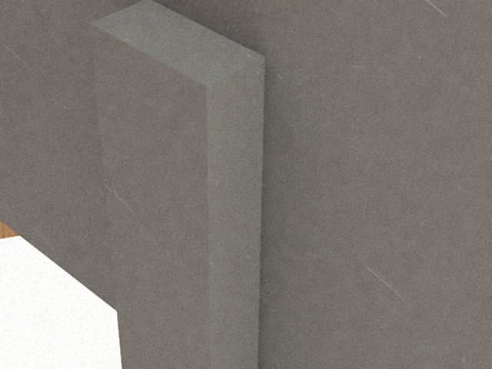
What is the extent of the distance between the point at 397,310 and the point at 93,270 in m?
0.188

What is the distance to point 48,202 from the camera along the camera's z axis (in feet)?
1.560

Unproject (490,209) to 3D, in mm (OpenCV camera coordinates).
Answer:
(67, 7, 279)

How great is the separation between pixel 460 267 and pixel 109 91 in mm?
129

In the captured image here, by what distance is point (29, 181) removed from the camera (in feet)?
1.575

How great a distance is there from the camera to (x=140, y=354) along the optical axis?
41.2 centimetres

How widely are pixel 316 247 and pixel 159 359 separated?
0.095 meters

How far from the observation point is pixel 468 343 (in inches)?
12.17

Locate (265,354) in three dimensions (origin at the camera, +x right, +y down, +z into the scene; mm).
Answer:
(8, 65, 395)

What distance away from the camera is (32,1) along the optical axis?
0.407 metres

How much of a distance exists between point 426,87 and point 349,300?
0.305 feet

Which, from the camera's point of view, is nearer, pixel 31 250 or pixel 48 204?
pixel 48 204

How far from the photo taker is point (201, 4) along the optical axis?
33.2 centimetres

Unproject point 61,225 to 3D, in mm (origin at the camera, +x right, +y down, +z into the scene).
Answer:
(-85, 19, 476)

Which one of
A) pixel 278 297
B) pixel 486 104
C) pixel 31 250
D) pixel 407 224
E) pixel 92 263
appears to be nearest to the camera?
pixel 486 104

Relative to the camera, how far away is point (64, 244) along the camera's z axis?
0.482 m

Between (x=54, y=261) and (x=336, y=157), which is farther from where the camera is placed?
(x=54, y=261)

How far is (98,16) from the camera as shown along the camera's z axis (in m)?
0.378

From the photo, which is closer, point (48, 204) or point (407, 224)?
point (407, 224)

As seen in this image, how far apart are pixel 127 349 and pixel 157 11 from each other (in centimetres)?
14.8

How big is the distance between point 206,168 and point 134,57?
42mm

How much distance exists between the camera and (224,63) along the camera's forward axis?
12.37 inches

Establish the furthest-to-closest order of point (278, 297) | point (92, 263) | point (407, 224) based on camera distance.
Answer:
point (92, 263) → point (278, 297) → point (407, 224)
